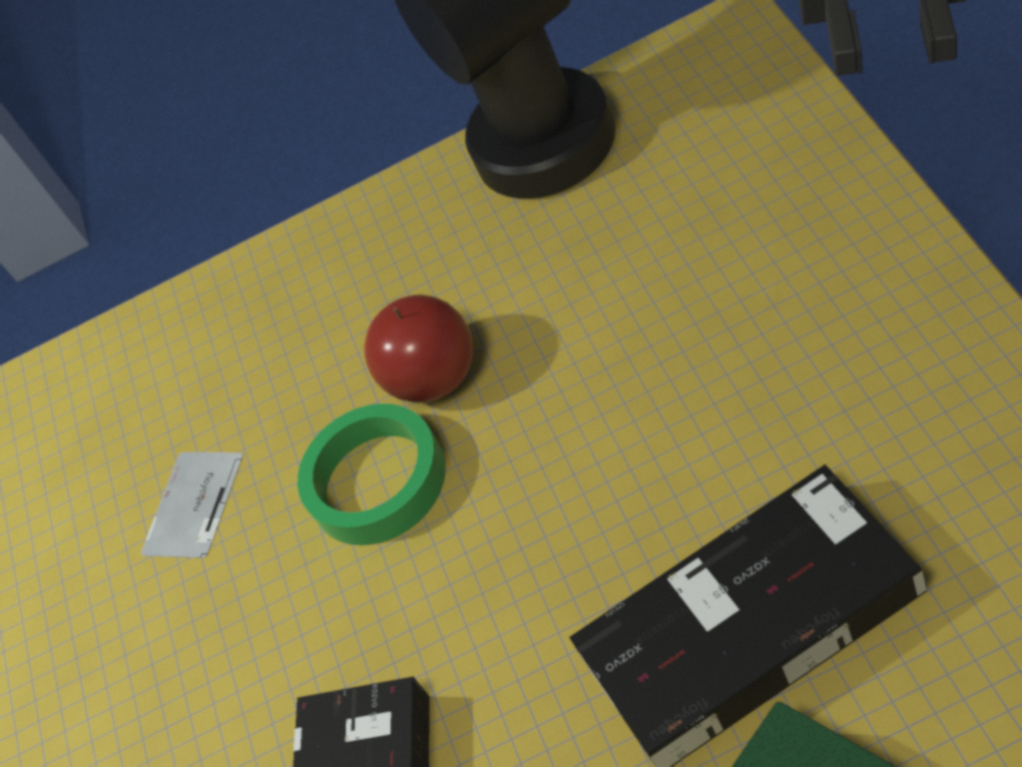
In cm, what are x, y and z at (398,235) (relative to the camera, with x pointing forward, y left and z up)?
(122.0, 8.7, 11.4)

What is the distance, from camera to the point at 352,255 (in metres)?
1.223

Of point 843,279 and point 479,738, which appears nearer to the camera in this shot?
point 479,738

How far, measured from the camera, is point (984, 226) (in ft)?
7.351

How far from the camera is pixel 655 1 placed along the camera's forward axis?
2.751m

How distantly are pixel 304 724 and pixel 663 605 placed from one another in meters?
0.228

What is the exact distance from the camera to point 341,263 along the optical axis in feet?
4.009

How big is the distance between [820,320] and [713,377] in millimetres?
80

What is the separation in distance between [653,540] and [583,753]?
143mm

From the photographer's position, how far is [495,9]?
1071 mm

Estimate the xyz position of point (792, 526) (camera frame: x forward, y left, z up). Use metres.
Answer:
(0.926, -0.165, -0.084)

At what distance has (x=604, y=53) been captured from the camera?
106.82 inches

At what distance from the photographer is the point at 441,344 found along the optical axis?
1.063 m

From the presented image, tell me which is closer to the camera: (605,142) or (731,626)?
(731,626)

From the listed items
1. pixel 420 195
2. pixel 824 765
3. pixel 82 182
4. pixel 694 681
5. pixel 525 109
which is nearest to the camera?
pixel 824 765

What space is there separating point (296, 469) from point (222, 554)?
0.257 feet

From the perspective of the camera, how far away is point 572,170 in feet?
3.854
